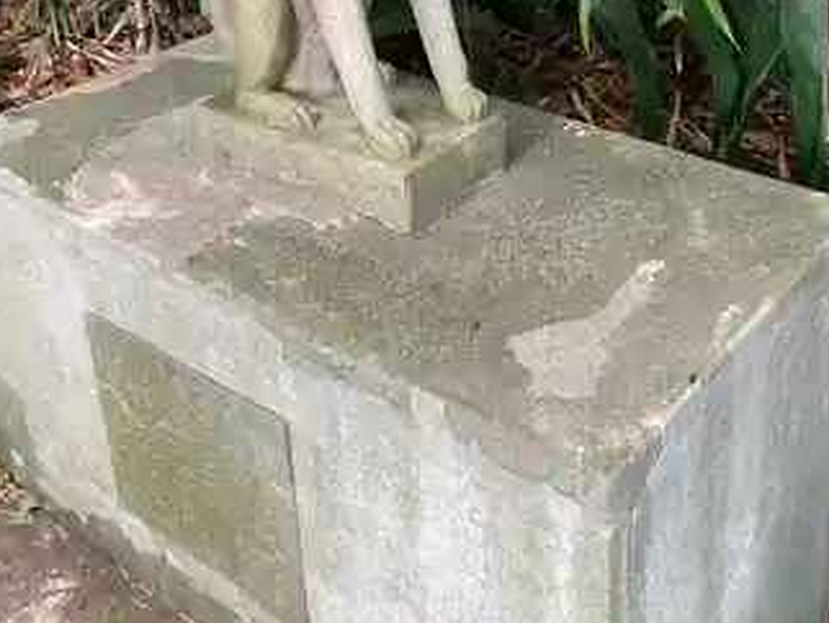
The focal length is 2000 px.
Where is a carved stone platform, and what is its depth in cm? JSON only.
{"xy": [356, 160], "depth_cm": 185.1}
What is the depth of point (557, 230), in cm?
185.0
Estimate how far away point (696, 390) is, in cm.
163.4
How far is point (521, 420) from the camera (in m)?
1.617
